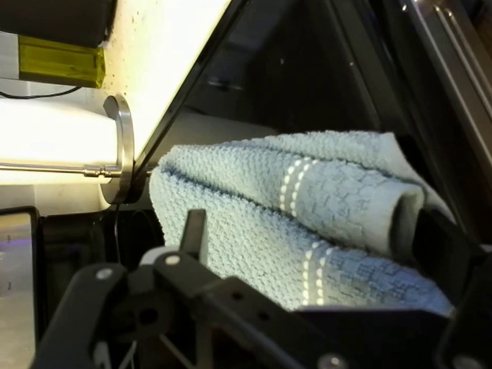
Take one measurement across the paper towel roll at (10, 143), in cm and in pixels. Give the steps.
Physical span ≈ 11.7 cm
Edges: (10, 99), (10, 184)
Span in pixels = 184 − 99 = 85 px
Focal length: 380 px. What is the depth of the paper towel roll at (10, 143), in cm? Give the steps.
Depth = focal length × physical span / span in pixels = 380 × 11.7 / 85 = 52.3 cm
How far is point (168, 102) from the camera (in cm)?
42.3
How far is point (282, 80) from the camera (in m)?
0.253
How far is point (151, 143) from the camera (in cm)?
47.7
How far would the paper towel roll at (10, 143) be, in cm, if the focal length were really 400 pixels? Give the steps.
Depth = focal length × physical span / span in pixels = 400 × 11.7 / 85 = 55.1 cm
